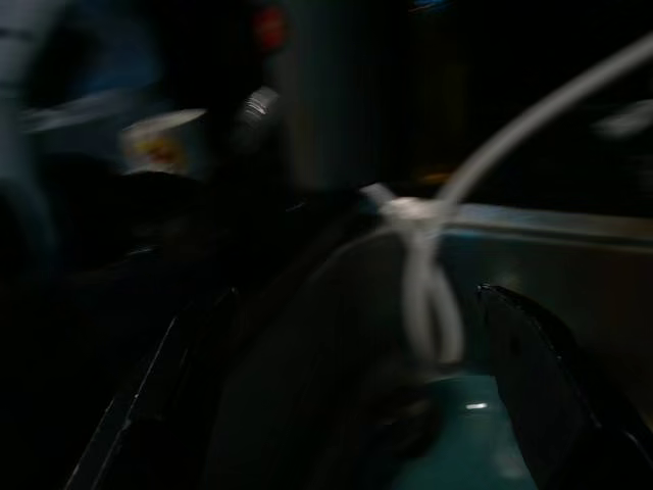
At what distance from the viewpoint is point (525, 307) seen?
8.8 centimetres

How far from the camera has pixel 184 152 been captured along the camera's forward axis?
1.560 ft

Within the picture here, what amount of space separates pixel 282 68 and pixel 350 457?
14.94 inches

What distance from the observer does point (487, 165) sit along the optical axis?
29.6cm

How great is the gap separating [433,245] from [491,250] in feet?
0.40

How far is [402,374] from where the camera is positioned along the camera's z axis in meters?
0.45

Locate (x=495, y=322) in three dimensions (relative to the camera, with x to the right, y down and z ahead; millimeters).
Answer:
(40, 21, 99)

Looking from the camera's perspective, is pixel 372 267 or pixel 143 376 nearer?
pixel 143 376

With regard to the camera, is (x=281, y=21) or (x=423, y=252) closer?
(x=423, y=252)

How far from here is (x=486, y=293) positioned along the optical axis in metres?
0.10

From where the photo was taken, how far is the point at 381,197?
44.2 centimetres

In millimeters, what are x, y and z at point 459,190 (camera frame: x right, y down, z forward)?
(95, -32, 298)

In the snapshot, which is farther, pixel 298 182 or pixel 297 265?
pixel 298 182

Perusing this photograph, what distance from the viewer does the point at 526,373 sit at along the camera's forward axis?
0.271ft

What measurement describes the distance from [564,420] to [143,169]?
0.50 meters

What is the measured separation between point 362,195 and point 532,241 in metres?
0.17

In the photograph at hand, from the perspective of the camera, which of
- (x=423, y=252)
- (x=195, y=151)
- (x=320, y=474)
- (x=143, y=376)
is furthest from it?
(x=195, y=151)

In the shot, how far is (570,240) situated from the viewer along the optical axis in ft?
1.19

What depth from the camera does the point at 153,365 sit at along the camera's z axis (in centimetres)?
7.1

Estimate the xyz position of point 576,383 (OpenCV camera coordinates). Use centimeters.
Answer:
(4.2, 2.5, 6.9)

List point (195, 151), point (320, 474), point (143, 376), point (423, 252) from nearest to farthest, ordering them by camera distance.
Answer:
point (143, 376), point (423, 252), point (320, 474), point (195, 151)

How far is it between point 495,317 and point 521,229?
0.31 metres
